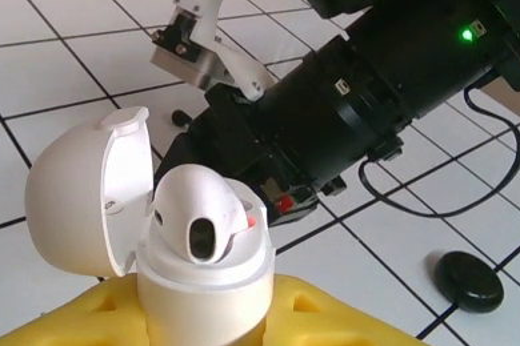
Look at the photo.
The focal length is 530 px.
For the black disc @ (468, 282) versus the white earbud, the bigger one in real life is the black disc.
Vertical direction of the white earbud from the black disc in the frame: up
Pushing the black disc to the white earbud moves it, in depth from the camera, closer
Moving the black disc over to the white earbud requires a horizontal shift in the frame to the left.
